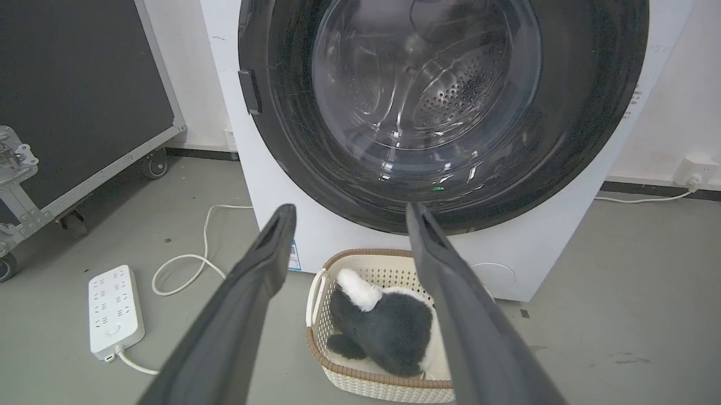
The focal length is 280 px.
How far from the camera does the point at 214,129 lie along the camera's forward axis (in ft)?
3.739

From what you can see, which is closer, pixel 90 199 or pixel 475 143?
pixel 475 143

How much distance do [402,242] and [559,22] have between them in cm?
41.4

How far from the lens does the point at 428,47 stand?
0.380m

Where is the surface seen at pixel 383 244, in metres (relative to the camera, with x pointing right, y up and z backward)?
(0.054, -0.102, -0.566)

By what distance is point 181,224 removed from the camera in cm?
88.2

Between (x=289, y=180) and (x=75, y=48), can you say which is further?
(x=75, y=48)

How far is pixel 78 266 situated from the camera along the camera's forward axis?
2.445 ft

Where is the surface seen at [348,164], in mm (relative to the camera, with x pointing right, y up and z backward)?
(-15, 52, -462)

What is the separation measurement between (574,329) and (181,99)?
4.765 ft

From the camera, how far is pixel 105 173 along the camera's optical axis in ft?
2.745

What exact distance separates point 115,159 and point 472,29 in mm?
1072

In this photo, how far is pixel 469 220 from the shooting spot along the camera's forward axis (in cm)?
42.9

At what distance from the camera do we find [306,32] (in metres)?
0.369

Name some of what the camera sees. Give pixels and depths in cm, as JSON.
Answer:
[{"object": "black flight case", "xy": [85, 84], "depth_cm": 74.2}, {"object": "perforated steel drum", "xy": [457, 90], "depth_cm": 40.9}]

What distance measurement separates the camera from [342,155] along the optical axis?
462 millimetres

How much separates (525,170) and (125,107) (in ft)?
3.757
